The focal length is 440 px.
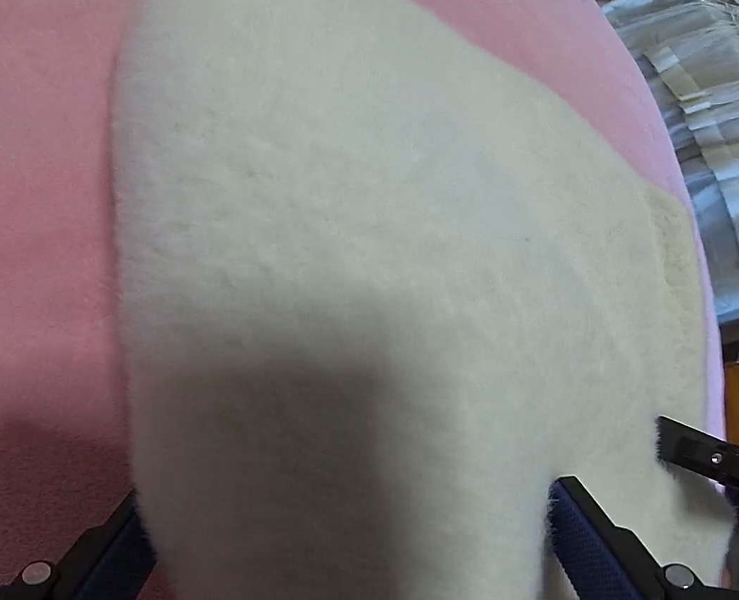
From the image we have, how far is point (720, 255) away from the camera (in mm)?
720

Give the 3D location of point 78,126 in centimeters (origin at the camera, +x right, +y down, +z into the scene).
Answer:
(-10.7, -7.0, 12.7)

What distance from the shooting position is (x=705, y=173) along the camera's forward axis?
0.716 meters

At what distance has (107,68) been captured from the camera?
0.136 metres

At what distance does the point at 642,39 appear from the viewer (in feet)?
2.643

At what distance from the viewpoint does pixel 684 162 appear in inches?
30.23

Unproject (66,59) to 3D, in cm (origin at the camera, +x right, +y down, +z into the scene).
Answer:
(-12.4, -10.8, 12.9)

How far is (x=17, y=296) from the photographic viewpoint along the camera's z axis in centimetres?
10.6

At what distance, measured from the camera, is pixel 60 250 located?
11.6 centimetres

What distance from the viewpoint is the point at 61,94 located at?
12.6 centimetres

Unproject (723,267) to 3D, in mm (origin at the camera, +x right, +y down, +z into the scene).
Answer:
(770, -101, 714)

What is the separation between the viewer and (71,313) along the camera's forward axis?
0.112 m
